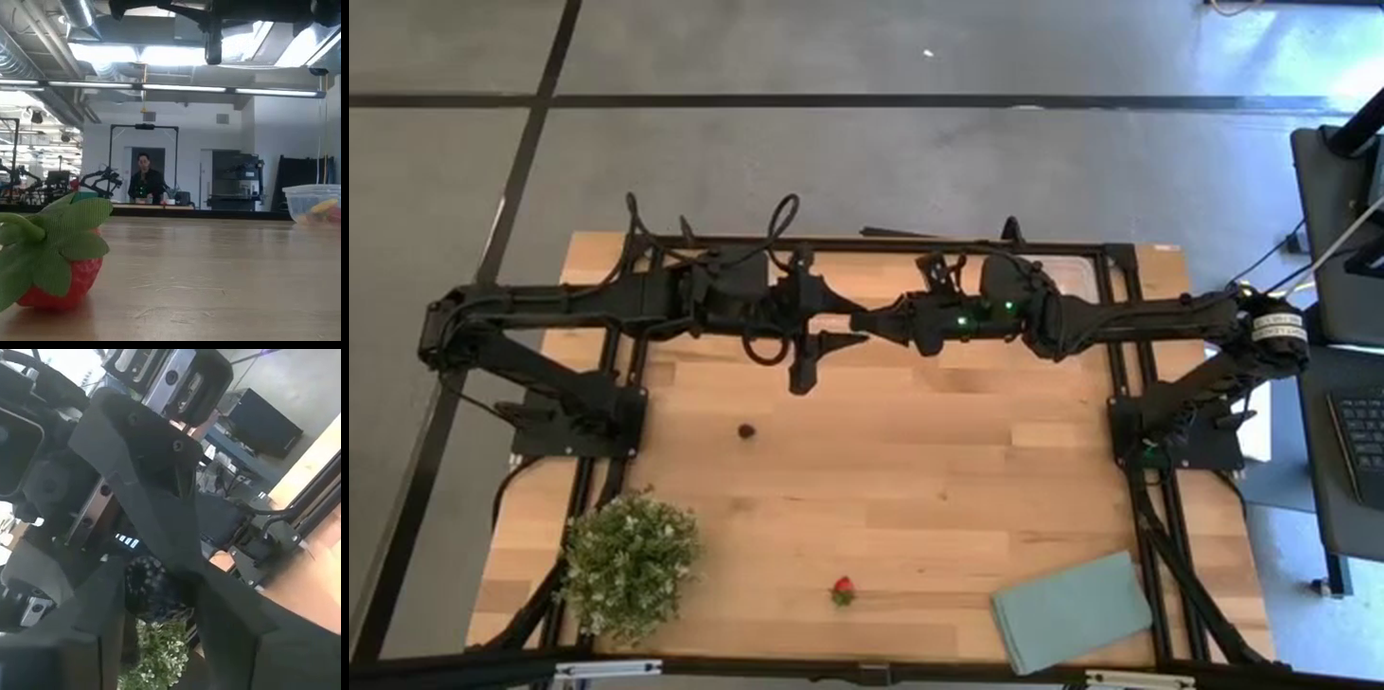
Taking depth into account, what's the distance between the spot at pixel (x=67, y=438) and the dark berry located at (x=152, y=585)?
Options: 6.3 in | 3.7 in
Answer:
3.7 in
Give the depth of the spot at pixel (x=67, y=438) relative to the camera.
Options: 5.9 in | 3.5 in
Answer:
5.9 in
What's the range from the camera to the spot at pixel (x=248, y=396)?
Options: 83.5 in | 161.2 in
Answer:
83.5 in
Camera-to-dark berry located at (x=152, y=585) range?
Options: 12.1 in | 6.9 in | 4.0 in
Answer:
4.0 in
